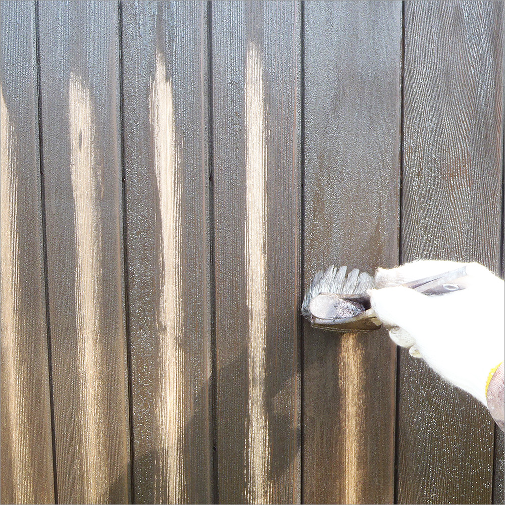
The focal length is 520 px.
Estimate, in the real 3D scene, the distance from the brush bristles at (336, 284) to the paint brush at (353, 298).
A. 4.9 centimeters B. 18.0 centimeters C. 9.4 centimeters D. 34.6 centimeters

A

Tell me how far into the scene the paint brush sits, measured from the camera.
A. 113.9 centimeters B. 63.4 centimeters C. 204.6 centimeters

B

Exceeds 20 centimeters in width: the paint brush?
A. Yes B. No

B

